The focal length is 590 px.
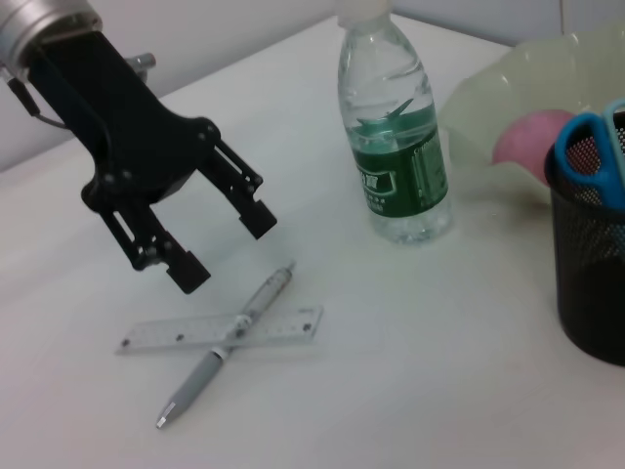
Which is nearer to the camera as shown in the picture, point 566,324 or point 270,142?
point 566,324

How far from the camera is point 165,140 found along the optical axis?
33.9cm

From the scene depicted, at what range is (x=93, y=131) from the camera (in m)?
0.33

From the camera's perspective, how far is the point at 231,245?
49.8cm

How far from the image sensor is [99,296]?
496mm

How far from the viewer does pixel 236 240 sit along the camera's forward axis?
50.2cm

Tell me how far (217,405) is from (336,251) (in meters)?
0.15

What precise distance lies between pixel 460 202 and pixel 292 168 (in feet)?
0.60

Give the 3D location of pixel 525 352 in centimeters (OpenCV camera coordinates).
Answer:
(11.5, 6.5, 33.2)

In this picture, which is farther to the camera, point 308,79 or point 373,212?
point 308,79

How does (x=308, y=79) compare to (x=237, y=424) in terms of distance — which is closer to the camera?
(x=237, y=424)

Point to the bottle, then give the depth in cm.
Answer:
[395,166], 38.5 cm

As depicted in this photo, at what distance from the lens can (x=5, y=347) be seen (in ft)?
1.57

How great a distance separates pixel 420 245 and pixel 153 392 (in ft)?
0.69

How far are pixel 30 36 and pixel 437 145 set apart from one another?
0.818ft

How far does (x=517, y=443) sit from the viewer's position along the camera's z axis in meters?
0.29

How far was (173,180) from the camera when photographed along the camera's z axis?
0.34 meters

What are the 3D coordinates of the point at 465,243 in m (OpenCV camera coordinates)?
(0.103, 0.005, 0.417)
